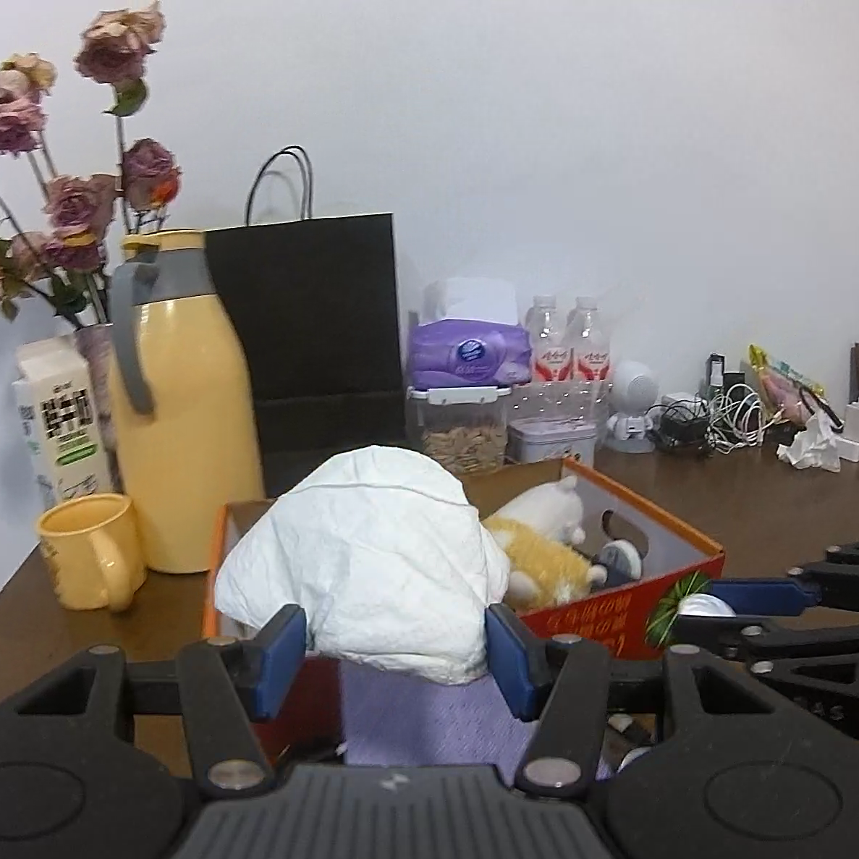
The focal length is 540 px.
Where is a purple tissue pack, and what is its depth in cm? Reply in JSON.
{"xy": [450, 354], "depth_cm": 58.5}
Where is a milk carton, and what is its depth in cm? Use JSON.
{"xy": [56, 399], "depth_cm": 47.5}
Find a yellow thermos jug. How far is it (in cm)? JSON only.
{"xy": [181, 386], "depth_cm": 42.7}
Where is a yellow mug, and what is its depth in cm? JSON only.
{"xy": [88, 540], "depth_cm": 39.6}
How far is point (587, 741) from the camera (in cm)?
6.7
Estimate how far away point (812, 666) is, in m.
0.138
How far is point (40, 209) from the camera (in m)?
0.539
